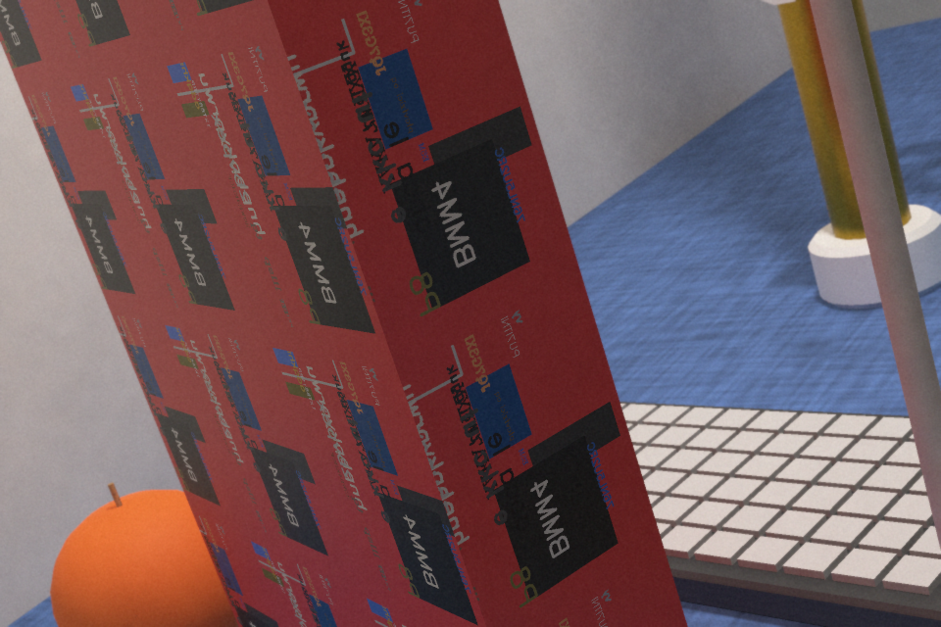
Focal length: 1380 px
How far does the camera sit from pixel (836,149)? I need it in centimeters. 71.0 cm
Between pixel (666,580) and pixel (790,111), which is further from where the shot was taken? pixel (790,111)
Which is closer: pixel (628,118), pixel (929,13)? pixel (628,118)
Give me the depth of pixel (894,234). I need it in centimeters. 37.1 cm
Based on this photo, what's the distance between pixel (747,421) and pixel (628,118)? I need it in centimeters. 61.1 cm
